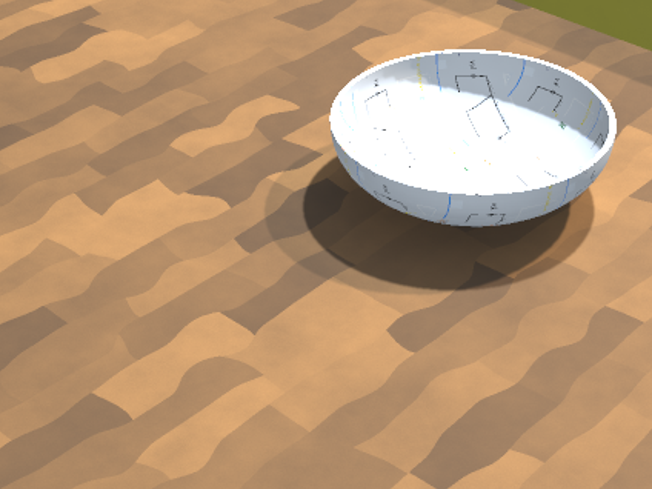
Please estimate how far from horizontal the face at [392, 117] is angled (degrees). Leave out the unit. 42
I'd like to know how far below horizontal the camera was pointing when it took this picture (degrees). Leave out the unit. 35
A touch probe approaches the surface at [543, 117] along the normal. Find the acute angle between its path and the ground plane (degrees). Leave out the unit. 47
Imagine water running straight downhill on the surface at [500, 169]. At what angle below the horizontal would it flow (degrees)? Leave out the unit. 0
